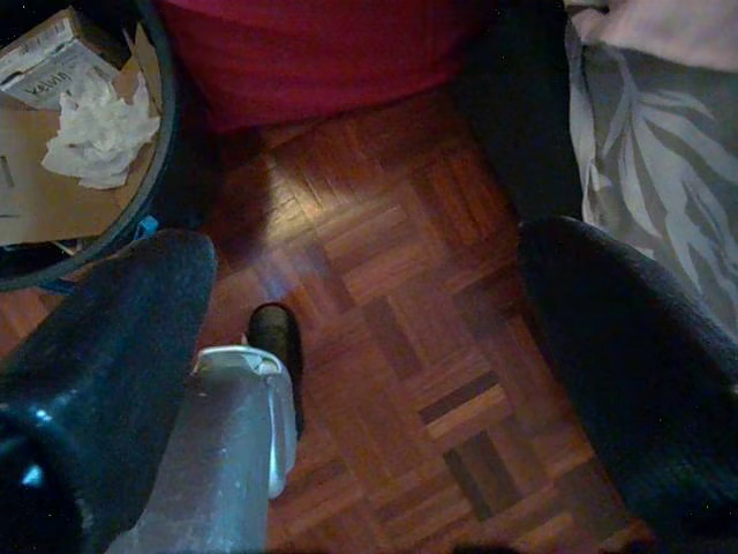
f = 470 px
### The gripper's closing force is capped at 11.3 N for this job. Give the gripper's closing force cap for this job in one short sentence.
The closing force is capped at 11.3 N.

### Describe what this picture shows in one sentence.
Two dark gripper fingers reach over a wooden parquet floor, with a bin of rubbish at the upper left, red material at the top and leaf-patterned fabric on the right.

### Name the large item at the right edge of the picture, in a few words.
Grey fabric with a leaf pattern.

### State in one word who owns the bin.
Unknown

### what depth is the spot at (37, 212) at
In mm, please. Roughly is fine.
443

